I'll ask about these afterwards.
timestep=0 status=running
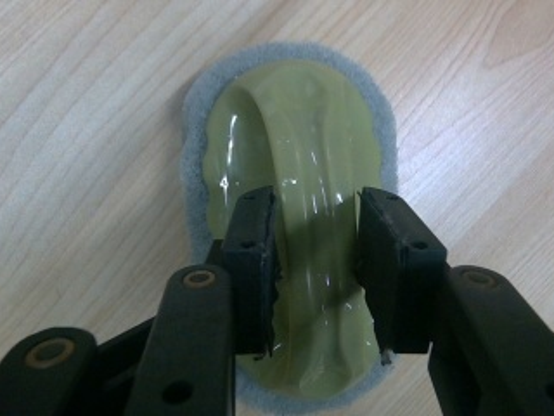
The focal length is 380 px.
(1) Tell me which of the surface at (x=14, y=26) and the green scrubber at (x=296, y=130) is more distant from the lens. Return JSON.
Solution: {"result": "surface at (x=14, y=26)"}
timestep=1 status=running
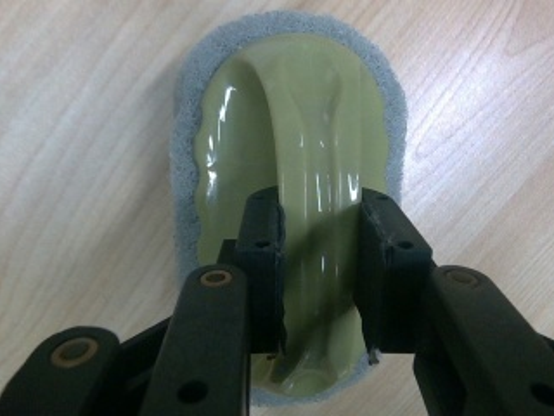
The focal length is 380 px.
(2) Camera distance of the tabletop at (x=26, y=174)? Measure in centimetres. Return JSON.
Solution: {"result_cm": 15.3}
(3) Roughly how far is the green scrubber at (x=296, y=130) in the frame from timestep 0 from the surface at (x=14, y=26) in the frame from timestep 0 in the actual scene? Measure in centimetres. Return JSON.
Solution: {"result_cm": 12.3}
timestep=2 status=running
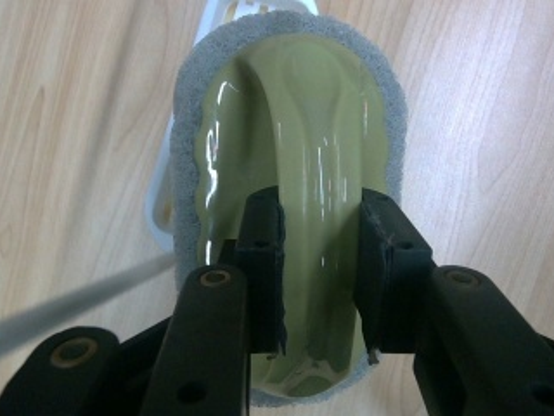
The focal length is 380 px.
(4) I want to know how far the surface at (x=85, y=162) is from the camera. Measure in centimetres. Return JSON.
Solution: {"result_cm": 23.9}
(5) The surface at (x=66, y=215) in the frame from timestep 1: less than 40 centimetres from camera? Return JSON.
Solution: {"result": true}
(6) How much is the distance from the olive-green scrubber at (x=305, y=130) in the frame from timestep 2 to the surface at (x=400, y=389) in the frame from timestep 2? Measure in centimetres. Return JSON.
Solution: {"result_cm": 20.2}
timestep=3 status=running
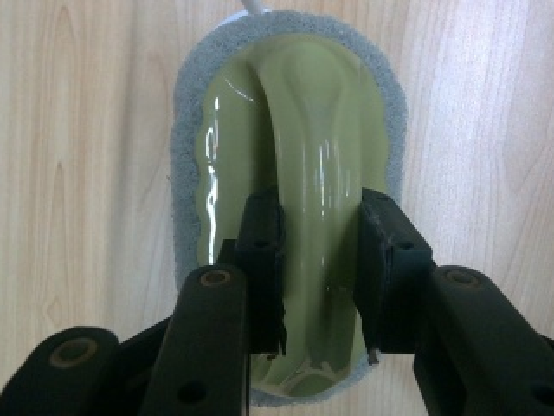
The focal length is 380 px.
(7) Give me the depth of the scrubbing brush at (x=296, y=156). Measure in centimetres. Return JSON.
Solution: {"result_cm": 9.3}
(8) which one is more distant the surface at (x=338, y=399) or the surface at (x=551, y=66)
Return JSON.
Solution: {"result": "surface at (x=338, y=399)"}
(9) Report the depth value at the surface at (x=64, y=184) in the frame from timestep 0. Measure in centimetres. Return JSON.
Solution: {"result_cm": 14.7}
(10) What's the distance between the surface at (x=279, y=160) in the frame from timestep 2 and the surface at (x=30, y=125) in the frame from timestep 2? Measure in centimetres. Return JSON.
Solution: {"result_cm": 21.9}
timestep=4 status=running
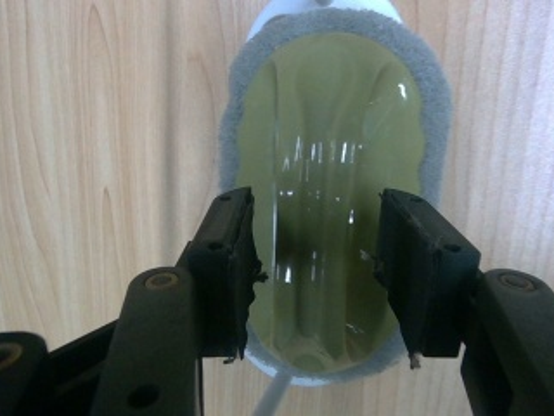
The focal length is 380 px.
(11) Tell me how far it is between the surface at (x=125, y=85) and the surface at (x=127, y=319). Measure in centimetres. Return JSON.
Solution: {"result_cm": 16.9}
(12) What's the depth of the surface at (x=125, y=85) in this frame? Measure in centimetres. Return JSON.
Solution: {"result_cm": 19.8}
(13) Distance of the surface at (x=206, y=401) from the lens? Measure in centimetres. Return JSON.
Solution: {"result_cm": 22.9}
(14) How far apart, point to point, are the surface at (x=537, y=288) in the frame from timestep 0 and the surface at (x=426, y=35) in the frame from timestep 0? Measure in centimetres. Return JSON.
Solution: {"result_cm": 12.6}
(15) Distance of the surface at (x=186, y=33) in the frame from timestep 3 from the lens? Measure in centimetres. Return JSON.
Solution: {"result_cm": 22.4}
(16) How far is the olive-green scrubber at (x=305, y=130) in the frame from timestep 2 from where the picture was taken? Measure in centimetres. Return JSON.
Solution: {"result_cm": 9.5}
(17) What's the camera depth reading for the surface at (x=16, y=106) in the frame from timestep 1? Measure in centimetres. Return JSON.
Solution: {"result_cm": 14.9}
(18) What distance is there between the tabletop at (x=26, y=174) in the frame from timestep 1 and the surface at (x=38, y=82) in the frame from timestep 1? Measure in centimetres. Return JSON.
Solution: {"result_cm": 3.7}
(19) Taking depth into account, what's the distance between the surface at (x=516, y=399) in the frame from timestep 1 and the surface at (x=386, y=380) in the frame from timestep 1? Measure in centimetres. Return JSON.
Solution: {"result_cm": 14.2}
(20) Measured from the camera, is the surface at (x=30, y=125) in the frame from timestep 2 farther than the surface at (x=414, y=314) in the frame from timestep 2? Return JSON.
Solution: {"result": true}
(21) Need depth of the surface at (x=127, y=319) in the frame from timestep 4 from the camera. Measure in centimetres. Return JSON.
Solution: {"result_cm": 6.2}
